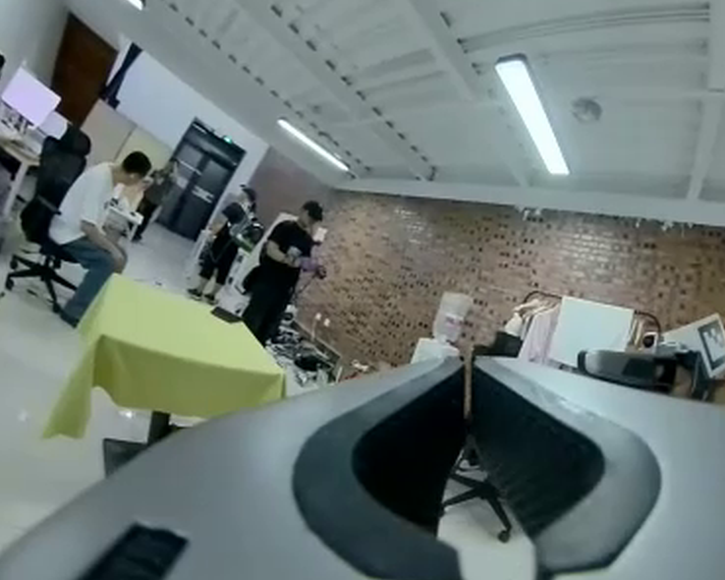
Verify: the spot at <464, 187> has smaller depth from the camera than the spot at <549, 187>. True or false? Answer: false
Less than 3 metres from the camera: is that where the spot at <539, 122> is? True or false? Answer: true
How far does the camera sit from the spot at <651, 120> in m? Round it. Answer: about 1.2 metres
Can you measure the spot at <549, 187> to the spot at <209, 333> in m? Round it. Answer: about 3.0 metres
